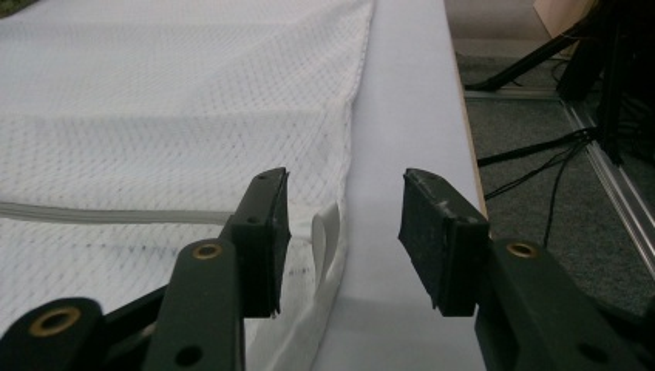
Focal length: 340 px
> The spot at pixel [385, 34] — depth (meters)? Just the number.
0.281
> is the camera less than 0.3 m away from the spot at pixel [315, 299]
yes
